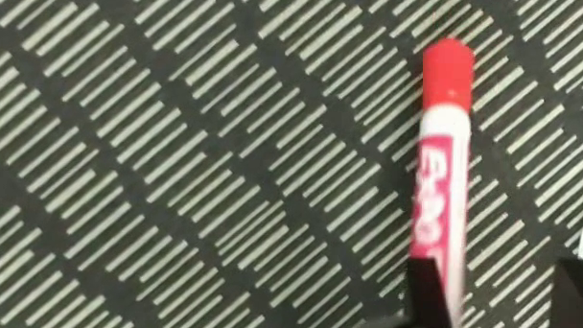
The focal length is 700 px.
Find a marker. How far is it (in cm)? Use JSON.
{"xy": [440, 199], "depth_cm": 21.8}
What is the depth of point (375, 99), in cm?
25.7
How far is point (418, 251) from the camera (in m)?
0.209
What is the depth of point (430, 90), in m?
0.241
